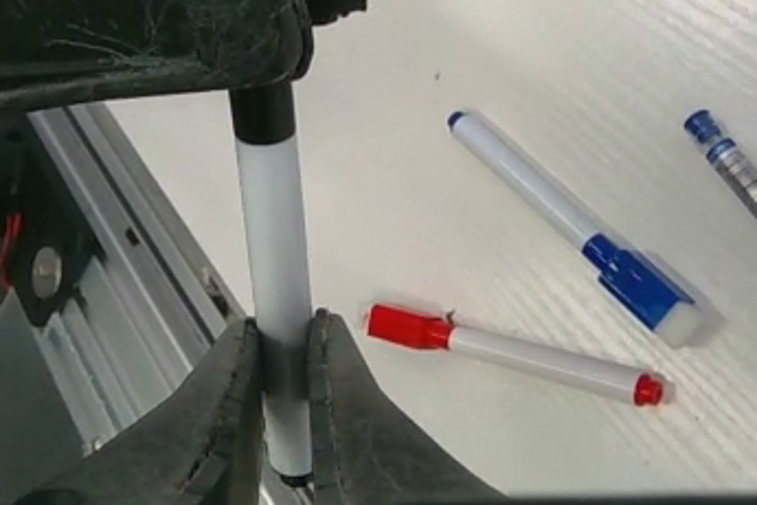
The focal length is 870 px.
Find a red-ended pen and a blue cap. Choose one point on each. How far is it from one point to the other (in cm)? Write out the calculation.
Red-ended pen: at (415, 330), depth ~ 29.9 cm
Blue cap: at (635, 282), depth ~ 24.8 cm
Offset across the image ~ 6.1 cm
Depth offset = 29.9 - 24.8 = 5.1 cm
Total distance = sqrt(offset across the image**2 + depth offset**2) = sqrt(6.1**2 + 5.1**2) = 8.0 cm
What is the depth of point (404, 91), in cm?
32.9
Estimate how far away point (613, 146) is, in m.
0.268
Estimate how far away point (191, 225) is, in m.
0.412
